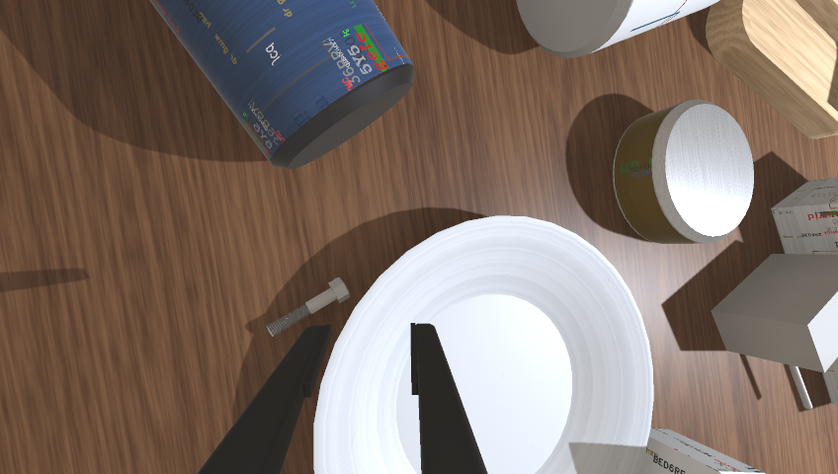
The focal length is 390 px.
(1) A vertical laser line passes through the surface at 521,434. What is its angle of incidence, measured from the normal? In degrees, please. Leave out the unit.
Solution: 0
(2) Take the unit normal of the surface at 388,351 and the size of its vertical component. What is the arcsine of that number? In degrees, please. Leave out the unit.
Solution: 65
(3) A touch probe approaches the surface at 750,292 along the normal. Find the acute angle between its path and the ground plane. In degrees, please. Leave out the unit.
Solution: 0
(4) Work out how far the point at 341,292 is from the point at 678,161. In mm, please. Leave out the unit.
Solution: 195
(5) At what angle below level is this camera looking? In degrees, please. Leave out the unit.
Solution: 69
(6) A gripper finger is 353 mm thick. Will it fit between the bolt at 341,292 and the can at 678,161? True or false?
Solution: False.
